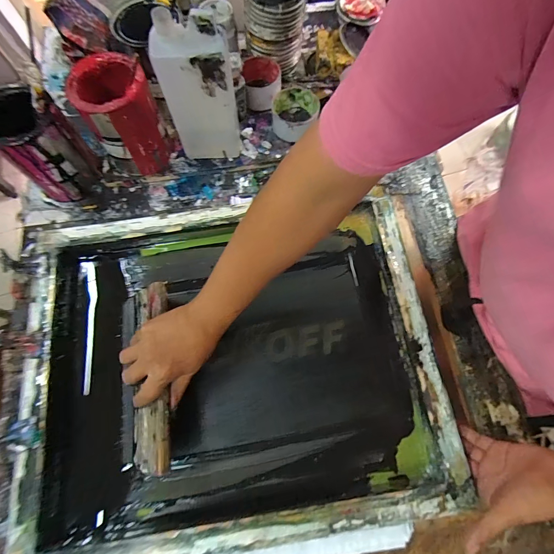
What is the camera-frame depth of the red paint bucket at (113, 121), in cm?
52.2
